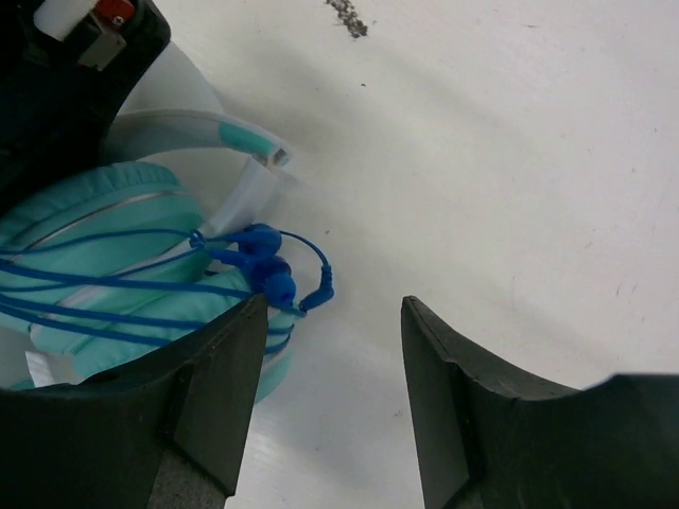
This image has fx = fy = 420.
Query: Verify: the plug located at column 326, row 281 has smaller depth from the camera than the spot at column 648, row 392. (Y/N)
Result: N
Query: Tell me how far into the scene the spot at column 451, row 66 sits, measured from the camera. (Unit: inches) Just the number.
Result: 9.6
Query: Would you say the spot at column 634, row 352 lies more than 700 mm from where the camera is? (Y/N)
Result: N
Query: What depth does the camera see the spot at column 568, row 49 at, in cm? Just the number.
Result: 26.0
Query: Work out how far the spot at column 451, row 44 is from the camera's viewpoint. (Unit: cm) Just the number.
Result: 24.3
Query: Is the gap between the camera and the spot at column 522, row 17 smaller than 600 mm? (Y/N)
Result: Y
